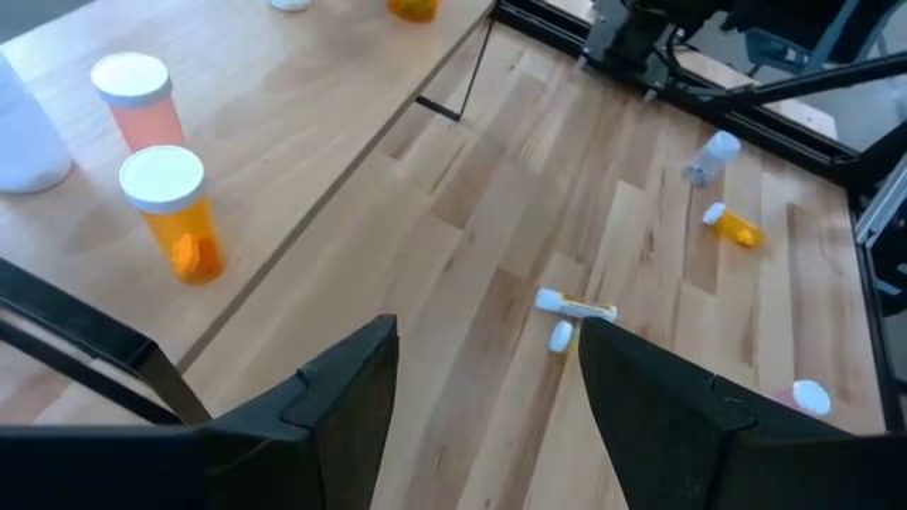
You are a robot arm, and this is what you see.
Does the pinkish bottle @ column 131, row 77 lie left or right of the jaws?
Left
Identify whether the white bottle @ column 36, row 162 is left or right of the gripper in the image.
Left
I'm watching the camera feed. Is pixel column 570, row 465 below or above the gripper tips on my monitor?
Below
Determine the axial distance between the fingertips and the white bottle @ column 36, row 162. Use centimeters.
10.3 centimeters
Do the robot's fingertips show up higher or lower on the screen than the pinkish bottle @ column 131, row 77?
Lower
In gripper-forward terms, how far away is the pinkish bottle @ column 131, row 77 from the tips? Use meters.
0.095 meters
